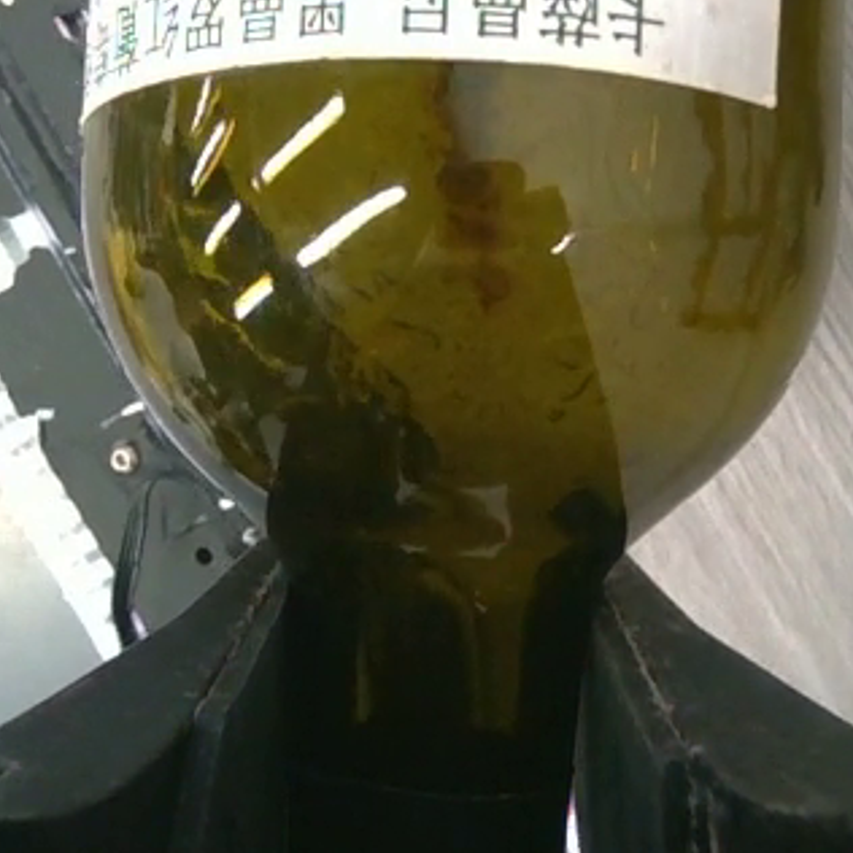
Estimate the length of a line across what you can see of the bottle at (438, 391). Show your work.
Real size ≈ 6.1 cm
Opposite edges: (139, 391), (781, 391)
Size in the image = 781 − 139 = 642 px
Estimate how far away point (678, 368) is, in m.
0.101
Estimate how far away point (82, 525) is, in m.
0.400
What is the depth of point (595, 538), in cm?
11.0
